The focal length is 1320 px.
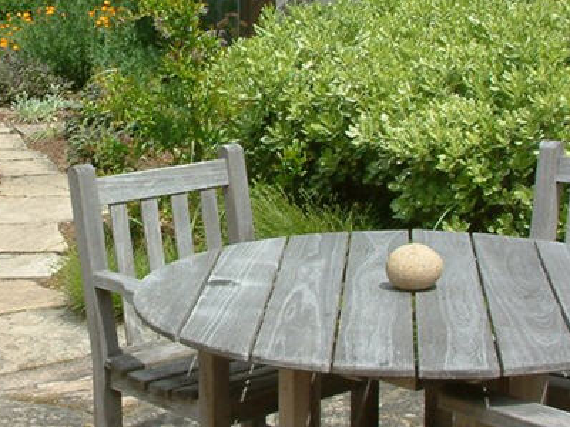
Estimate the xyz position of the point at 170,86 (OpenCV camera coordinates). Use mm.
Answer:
(-577, -643, 6624)

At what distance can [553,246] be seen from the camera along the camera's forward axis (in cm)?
376

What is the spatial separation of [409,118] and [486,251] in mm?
1958

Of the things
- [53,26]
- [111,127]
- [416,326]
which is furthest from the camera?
[53,26]

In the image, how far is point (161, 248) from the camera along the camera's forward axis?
3.93 m

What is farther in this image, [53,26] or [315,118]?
[53,26]

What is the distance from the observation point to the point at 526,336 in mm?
2962

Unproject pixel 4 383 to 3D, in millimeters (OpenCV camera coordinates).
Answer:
(-1065, 650, 4987)

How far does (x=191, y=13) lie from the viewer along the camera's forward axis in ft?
21.3

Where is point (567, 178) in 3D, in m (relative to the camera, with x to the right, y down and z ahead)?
(0.86, -0.11, 4.16)

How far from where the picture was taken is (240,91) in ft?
21.4

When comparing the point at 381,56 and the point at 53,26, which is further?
the point at 53,26

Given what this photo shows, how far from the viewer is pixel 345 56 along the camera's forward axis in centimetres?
640

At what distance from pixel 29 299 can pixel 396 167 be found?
1795 millimetres

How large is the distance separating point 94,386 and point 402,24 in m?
3.53

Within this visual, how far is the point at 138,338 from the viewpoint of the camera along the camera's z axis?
4.10m

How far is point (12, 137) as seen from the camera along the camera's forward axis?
9.92 metres

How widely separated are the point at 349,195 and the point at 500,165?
122 centimetres

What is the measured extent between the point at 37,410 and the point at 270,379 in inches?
52.1

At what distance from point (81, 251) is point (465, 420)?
1.30 m

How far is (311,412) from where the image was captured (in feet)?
10.9

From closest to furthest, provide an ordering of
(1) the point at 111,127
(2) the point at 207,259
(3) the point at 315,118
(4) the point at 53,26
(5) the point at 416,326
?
1. (5) the point at 416,326
2. (2) the point at 207,259
3. (3) the point at 315,118
4. (1) the point at 111,127
5. (4) the point at 53,26

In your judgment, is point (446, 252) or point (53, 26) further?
point (53, 26)
